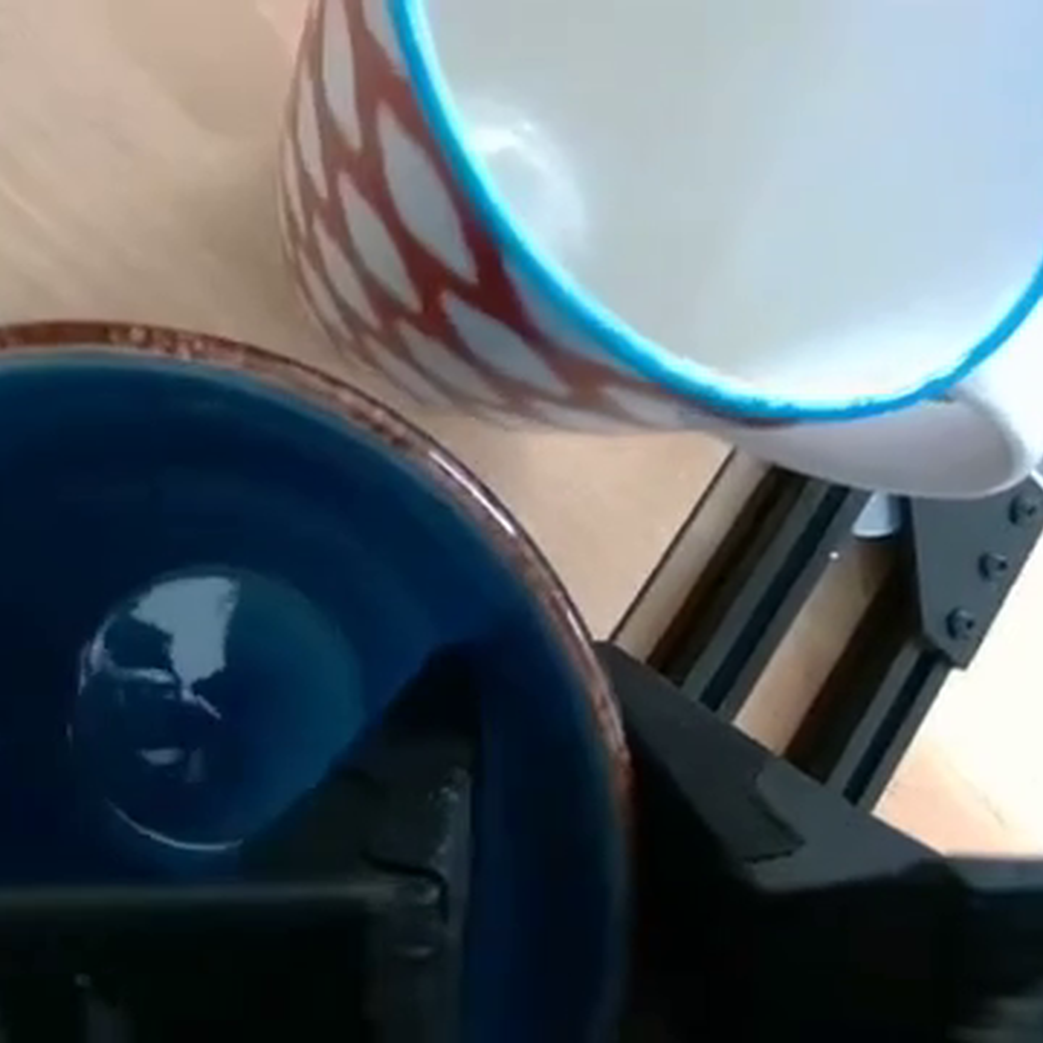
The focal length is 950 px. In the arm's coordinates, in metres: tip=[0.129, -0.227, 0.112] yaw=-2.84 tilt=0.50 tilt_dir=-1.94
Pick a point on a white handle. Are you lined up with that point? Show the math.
White handle: at (960, 447)
Where the gripper would land: (368, 625)
Error right in the image: about 0.055 m
Error up in the image: about 0.029 m
Image right, in the arm's axes = (cos(yaw), sin(yaw)) = (cos(-2.84), sin(-2.84)) = (-0.955, -0.297)
Image up, in the arm's axes = (-sin(yaw), cos(yaw)) = (0.297, -0.955)
Move = error right * image right + error up * image up = 0.055 * (-0.955, -0.297) + 0.029 * (0.297, -0.955) = (-0.044, -0.044) m
Goal = tip + move = (0.129, -0.227) + (-0.044, -0.044) = (0.085, -0.271) m
Length of the move = sqrt((-0.044)^2 + (-0.044)^2) = 0.062 m
Lined up (within 0.02 m)? 0.062 >= 0.02, so no
